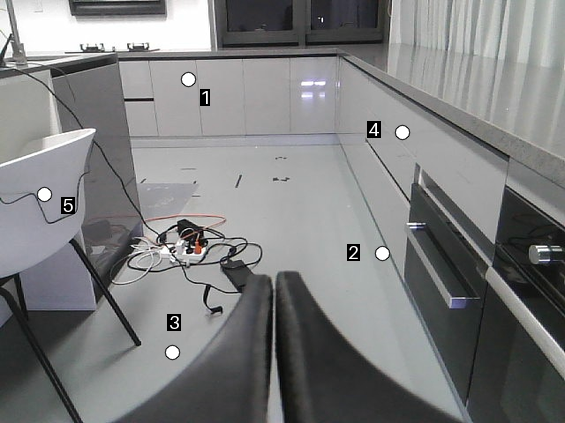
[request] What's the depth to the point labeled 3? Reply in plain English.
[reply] 147 cm.
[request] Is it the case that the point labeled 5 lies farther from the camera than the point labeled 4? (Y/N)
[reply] N.
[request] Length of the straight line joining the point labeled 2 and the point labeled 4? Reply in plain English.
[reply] It's about 69 cm.
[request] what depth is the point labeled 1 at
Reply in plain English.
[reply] I'd say 376 cm.
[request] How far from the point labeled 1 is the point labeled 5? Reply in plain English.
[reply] Best guess: 286 cm.
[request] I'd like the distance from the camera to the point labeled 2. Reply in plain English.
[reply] I'd estimate 204 cm.
